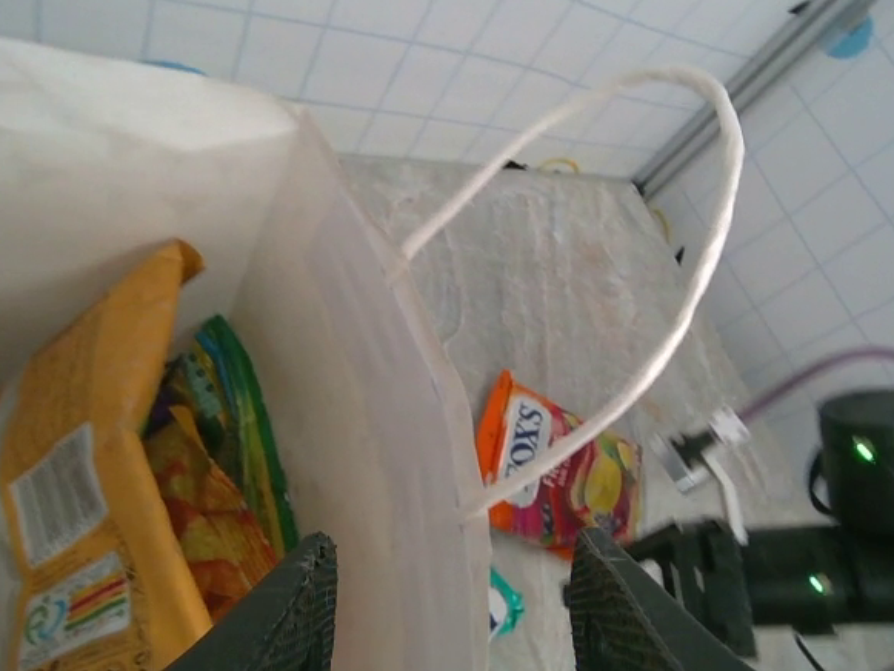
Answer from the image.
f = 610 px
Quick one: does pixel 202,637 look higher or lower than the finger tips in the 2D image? Lower.
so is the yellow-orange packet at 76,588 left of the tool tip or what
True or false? True.
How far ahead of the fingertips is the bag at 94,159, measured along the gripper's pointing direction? 12.2 centimetres.
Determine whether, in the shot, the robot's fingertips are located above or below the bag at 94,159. Below.
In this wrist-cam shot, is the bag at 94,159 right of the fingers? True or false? False.
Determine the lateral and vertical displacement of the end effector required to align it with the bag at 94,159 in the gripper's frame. Left by 11.1 centimetres and up by 4.1 centimetres.
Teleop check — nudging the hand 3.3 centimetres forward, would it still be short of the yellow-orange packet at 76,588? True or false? True.
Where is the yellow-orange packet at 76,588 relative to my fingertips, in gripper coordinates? Left by 11.0 centimetres, down by 6.9 centimetres and forward by 5.4 centimetres.
